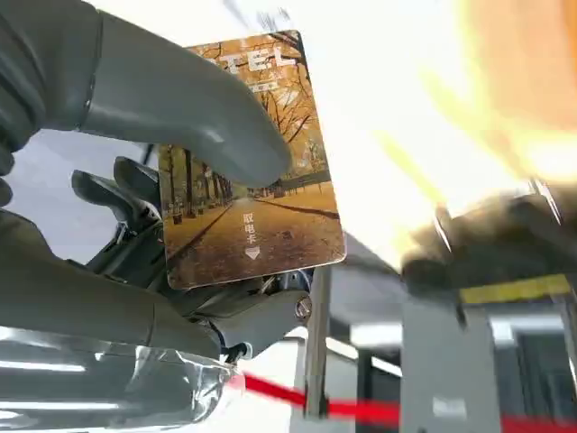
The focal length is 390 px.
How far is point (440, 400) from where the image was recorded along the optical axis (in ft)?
2.861

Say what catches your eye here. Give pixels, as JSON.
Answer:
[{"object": "card", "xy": [256, 227]}]

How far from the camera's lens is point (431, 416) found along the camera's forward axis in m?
0.858

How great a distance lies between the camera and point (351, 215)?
0.350m

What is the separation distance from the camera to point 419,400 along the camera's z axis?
2.920ft
